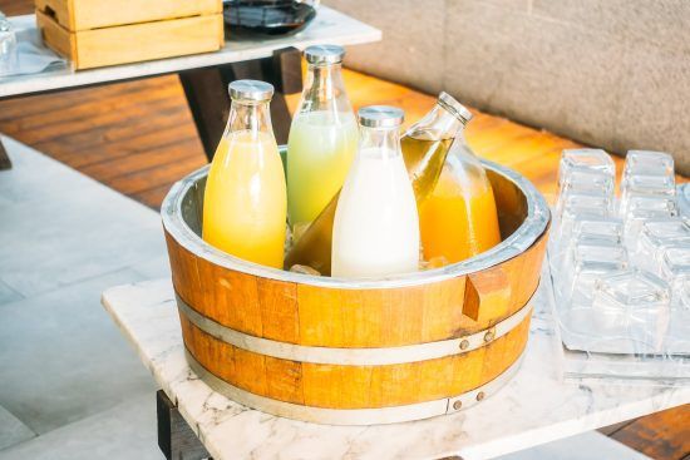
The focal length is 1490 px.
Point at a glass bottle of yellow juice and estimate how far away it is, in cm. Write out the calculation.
Location: (247, 181)
Edges: (247, 80), (247, 258)
Span in pixels = 258 − 80 = 178 px
Real span ≈ 18.3 cm
Distance = focal length × real span / span in pixels = 1490 × 18.3 / 178 = 153.2 cm
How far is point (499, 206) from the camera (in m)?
1.694
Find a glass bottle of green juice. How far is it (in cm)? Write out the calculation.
Location: (320, 138)
Edges: (297, 236), (333, 45)
Span in pixels = √((333 − 297)² + (236 − 45)²) = 194 px
Real span ≈ 21.4 cm
Distance = focal length × real span / span in pixels = 1490 × 21.4 / 194 = 164.4 cm
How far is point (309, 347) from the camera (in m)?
1.441
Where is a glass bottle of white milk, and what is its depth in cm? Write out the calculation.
Location: (376, 204)
Edges: (370, 277), (382, 105)
Span in pixels = √((382 − 370)² + (277 − 105)²) = 172 px
Real span ≈ 17.1 cm
Distance = focal length × real span / span in pixels = 1490 × 17.1 / 172 = 148.1 cm
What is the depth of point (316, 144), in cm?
163.9
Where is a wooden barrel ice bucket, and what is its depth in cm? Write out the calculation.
Location: (358, 320)
Edges: (185, 327), (527, 316)
Span in pixels = √((527 − 185)² + (327 − 316)²) = 342 px
Real span ≈ 33.6 cm
Distance = focal length × real span / span in pixels = 1490 × 33.6 / 342 = 146.4 cm
